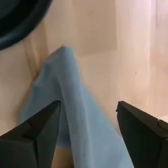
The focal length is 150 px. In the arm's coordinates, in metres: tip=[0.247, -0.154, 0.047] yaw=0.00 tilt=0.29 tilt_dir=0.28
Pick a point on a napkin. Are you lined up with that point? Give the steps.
Napkin: at (69, 93)
Where the gripper would land: (71, 86)
Gap right in the picture ≈ -0.003 m
Gap up in the picture ≈ -0.009 m
Picture right, in the arm's axes = (cos(yaw), sin(yaw)) = (cos(0.00), sin(0.00)) = (1.000, 0.000)
Picture up, in the arm's axes = (-sin(yaw), cos(yaw)) = (0.000, 1.000)
Move = gap right × picture right + gap up × picture up = -0.003 × (1.000, 0.000) + (-0.009) × (0.000, 1.000) = (-0.003, -0.009) m
Goal = tip + move = (0.247, -0.154) + (-0.003, -0.009) = (0.244, -0.163) m
Distance to move = √((-0.003)² + (-0.009)²) = 0.009 m
Lined up (within 0.02 m)? 0.009 < 0.02, so yes
